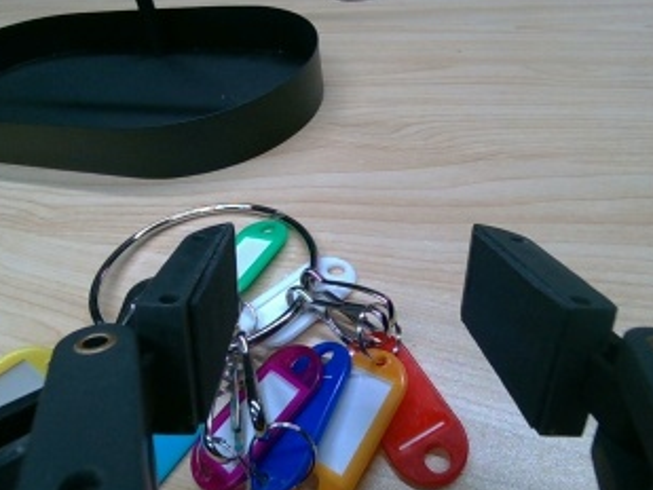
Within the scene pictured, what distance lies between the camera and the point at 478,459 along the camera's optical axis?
123 millimetres

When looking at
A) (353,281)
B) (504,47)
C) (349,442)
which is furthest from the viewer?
(504,47)

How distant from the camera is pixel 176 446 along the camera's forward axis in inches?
5.13

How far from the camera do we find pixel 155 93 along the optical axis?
30.2 cm

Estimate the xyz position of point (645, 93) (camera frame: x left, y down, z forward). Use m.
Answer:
(-0.165, -0.078, 0.240)

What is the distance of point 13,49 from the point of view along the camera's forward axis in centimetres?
36.1

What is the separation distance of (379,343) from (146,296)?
0.268 ft

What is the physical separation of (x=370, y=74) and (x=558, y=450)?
234mm

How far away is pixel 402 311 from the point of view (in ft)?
0.52

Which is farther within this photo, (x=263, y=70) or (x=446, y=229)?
(x=263, y=70)

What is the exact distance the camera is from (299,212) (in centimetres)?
20.2

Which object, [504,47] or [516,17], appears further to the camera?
[516,17]

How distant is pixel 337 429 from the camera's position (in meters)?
0.12

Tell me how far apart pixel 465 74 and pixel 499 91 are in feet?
0.09

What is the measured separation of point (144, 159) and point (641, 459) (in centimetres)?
22.1

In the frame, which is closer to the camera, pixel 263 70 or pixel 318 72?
pixel 318 72

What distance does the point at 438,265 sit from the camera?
172 millimetres

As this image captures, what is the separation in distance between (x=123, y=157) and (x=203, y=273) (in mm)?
171

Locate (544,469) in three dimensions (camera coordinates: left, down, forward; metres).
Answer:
(-0.056, 0.058, 0.120)

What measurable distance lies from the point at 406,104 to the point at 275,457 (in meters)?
0.20

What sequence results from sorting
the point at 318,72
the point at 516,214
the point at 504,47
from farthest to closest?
the point at 504,47 → the point at 318,72 → the point at 516,214

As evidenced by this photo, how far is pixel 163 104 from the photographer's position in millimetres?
290

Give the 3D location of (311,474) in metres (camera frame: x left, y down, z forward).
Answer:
(0.004, 0.058, 0.116)
